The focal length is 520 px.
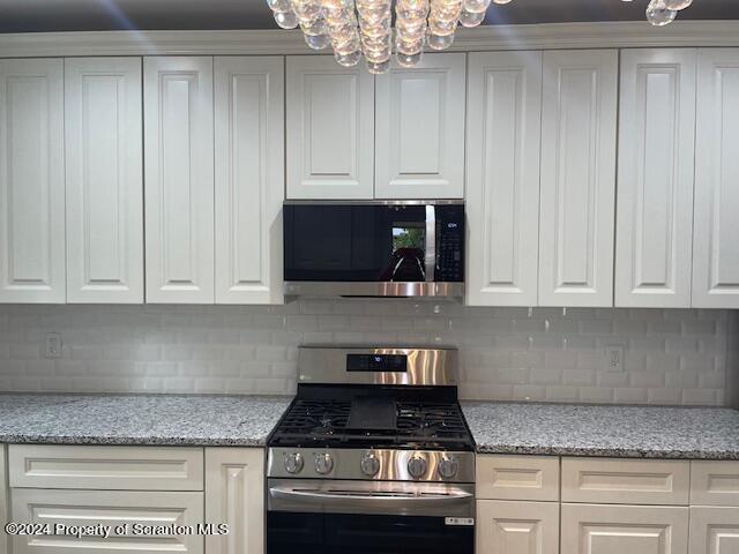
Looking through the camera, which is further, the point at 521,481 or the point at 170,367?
the point at 170,367

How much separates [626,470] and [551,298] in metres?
0.67

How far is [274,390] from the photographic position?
247 cm

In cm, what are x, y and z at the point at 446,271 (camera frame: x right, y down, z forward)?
(30, -2, 205)

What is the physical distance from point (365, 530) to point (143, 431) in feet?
2.92

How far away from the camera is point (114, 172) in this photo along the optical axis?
217cm

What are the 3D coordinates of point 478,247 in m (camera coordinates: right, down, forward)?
(0.44, -0.12, 2.10)

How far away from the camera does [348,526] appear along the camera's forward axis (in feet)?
5.96

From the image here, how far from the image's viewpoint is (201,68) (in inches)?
83.9

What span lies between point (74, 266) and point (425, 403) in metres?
1.62

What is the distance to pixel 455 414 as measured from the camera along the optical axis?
215 centimetres

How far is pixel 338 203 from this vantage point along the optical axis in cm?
208

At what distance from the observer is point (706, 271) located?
6.70ft

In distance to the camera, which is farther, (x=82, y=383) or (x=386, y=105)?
(x=82, y=383)

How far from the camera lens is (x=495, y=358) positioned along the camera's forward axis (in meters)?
2.41

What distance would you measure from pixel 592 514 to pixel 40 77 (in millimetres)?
2743

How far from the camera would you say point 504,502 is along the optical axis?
1.83m

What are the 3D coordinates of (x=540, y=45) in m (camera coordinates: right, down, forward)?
(0.68, -0.92, 2.05)

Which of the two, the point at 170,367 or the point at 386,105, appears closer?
the point at 386,105

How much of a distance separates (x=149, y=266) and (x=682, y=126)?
2222 millimetres

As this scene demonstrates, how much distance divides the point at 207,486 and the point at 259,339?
29.8 inches
